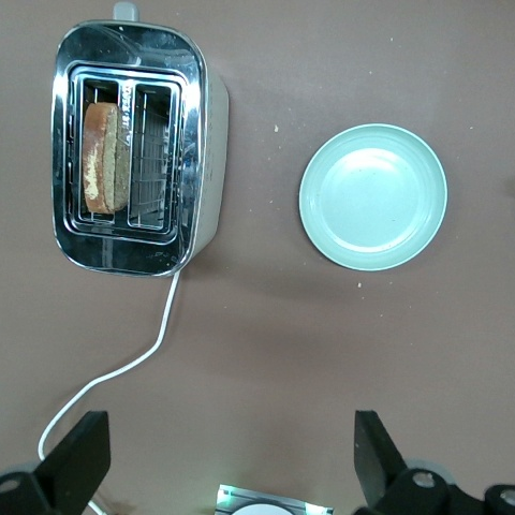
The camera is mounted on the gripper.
what sideways move puts the gripper in line with the toaster? Answer in a sentence.
For the fingers to line up with the toaster, the hand should shift 4.1 centimeters left.
How far is it, along the gripper's heading, from the fingertips to the toaster? Answer in a sentence.
In the pointing direction, the distance still to close between the jaws and the toaster is 29.4 centimeters.
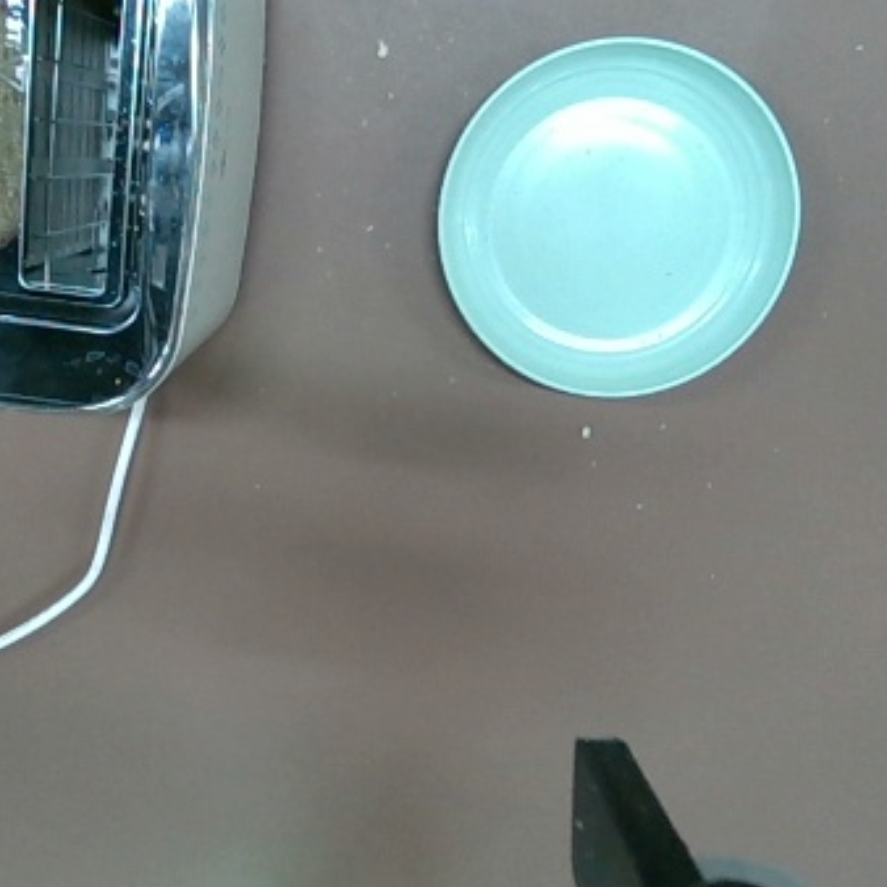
what sideways move puts the gripper in line with the toaster at x=206, y=51? Answer in a sentence.
For the fingers to line up with the toaster at x=206, y=51, the hand should shift 4.5 centimeters left.
How far is it, along the gripper's heading, from the fingertips to the toaster at x=206, y=51? Answer in a sentence.
In the pointing direction, the distance still to close between the jaws and the toaster at x=206, y=51 is 26.1 centimeters.
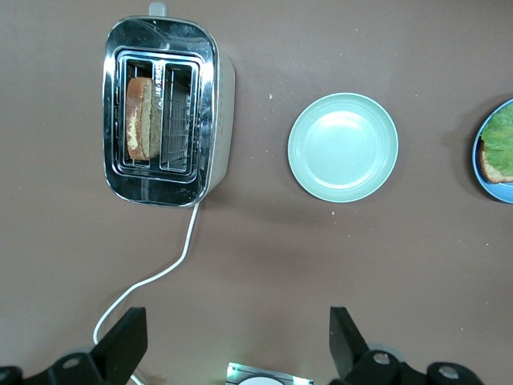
what sideways move puts the gripper in line with the toaster at x=165, y=112? Answer in a sentence.
For the fingers to line up with the toaster at x=165, y=112, the hand should shift 12.0 centimeters left.
How far is it, along the gripper's heading, from the fingertips to the toaster at x=165, y=112? Answer in a sentence.
In the pointing direction, the distance still to close between the jaws and the toaster at x=165, y=112 is 28.0 centimeters.
